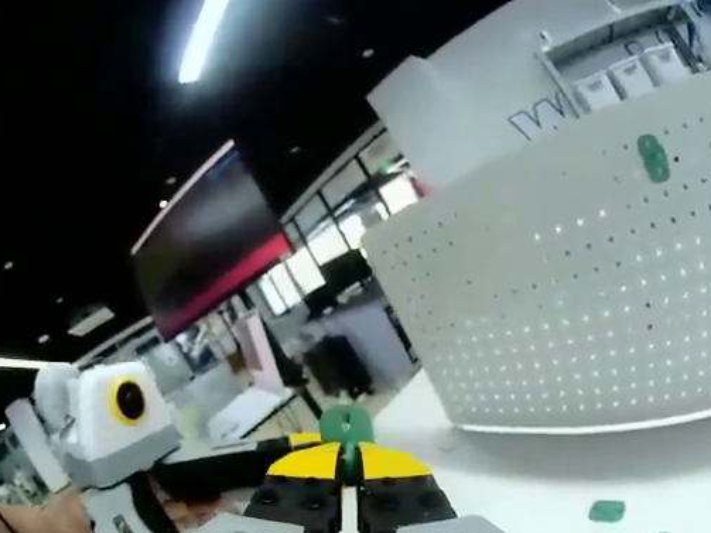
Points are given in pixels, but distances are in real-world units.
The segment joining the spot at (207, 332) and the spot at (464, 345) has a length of 4814 millimeters.
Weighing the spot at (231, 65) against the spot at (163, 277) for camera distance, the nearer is the spot at (163, 277).
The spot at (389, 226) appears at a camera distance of 398 millimeters.
